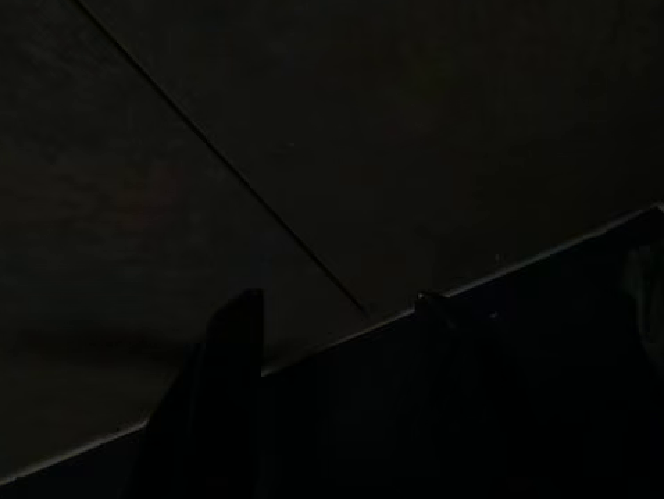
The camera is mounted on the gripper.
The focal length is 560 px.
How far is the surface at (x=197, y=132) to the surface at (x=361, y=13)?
Roughly 115 mm
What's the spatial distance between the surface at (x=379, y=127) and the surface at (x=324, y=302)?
Roughly 264 mm
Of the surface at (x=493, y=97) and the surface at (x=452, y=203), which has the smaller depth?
The surface at (x=493, y=97)
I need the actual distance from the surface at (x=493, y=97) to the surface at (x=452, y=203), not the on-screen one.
Roughly 125 mm
